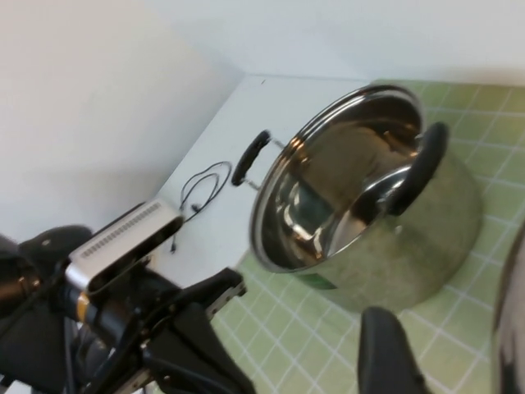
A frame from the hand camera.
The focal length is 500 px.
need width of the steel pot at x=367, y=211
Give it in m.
about 0.230 m

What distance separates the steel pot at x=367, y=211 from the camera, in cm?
about 61.9 cm

